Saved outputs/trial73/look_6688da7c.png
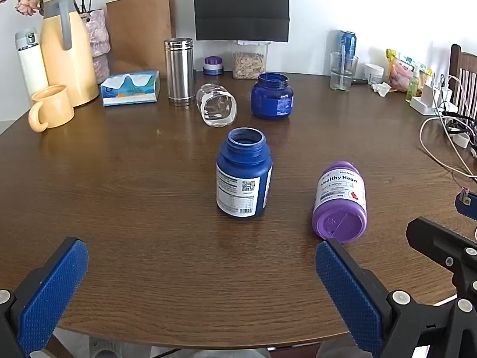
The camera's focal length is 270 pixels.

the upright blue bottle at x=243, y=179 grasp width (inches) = 2.4
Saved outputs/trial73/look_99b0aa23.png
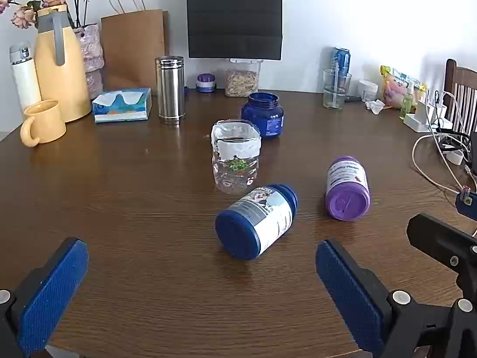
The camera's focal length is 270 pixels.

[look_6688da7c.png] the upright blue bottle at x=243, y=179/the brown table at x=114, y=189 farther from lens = brown table
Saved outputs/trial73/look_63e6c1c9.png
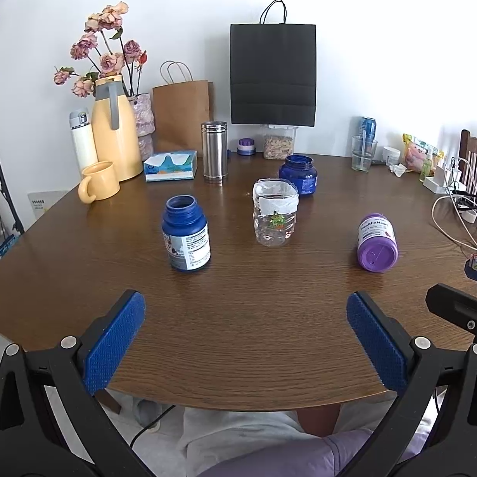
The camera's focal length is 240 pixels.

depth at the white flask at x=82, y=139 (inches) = 19.4
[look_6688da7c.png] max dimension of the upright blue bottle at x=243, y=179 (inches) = 4.1
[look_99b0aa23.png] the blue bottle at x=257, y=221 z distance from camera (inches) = 10.3
